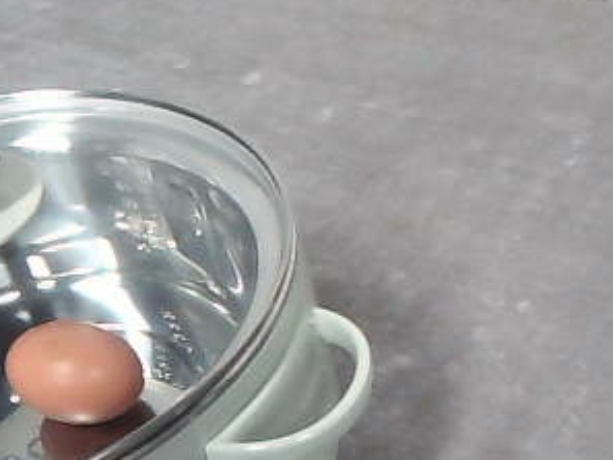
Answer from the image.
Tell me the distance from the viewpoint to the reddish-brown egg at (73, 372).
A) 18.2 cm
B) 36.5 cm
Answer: B) 36.5 cm
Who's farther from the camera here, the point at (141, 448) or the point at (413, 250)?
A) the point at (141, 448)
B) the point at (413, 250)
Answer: B) the point at (413, 250)
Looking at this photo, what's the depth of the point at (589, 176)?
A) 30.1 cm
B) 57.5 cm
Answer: B) 57.5 cm
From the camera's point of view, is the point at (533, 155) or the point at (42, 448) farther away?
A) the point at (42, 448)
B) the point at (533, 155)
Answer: B) the point at (533, 155)
